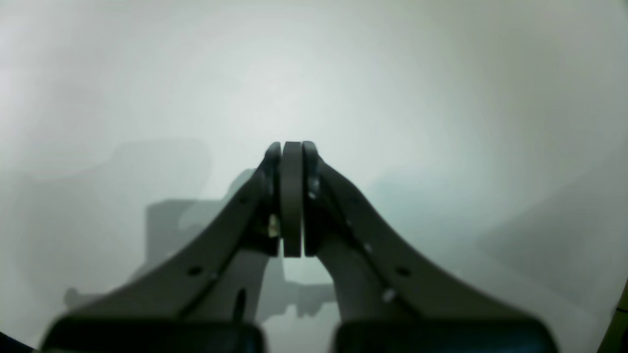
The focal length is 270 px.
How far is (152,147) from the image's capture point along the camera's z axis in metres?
0.15

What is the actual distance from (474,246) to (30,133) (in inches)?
11.61

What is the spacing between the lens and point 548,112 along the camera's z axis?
8.69 inches

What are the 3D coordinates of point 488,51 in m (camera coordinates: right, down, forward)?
(0.129, -0.093, 0.198)

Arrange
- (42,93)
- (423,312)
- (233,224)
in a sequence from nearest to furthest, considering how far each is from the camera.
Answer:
(423,312), (233,224), (42,93)

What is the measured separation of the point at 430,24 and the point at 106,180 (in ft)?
0.73

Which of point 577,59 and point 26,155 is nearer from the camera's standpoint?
point 26,155

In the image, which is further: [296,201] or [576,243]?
[576,243]

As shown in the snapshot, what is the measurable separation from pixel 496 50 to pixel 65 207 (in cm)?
29.7

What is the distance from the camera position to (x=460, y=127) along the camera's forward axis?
0.20m

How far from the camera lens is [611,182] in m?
0.25

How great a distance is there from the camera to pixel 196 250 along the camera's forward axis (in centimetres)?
6.3

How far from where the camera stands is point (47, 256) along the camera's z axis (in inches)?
5.58

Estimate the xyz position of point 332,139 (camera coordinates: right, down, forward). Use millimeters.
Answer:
(11, -24, 174)

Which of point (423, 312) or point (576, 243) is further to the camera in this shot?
point (576, 243)

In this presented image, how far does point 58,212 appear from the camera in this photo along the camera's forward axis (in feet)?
0.46

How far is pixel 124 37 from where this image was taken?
0.14 metres

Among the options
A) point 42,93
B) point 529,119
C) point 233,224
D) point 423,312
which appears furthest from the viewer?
point 529,119

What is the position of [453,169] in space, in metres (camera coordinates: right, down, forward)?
(0.104, -0.005, 0.202)

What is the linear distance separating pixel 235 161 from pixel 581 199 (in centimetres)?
30.4

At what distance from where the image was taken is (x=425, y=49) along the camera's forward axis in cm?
18.3

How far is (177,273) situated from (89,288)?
14.1 cm

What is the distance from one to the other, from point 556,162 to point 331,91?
0.21 meters
